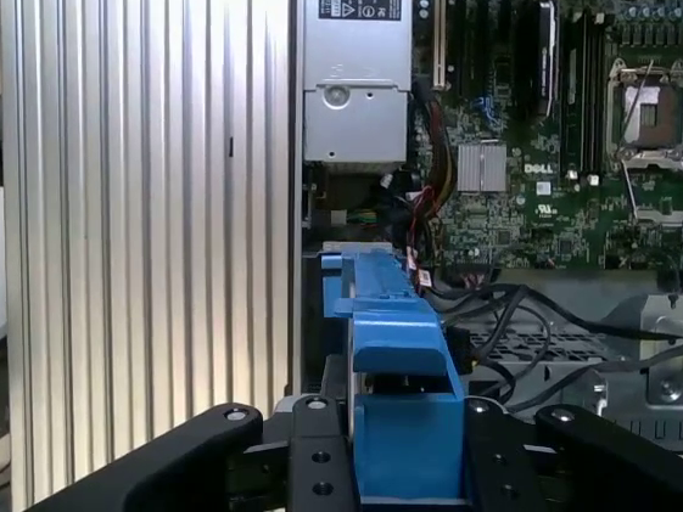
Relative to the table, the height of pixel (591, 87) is 23 mm.
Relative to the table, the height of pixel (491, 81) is 16 mm.
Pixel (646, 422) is 93 mm above the table.
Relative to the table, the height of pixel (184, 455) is 361 mm.
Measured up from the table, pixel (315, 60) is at 162 mm.
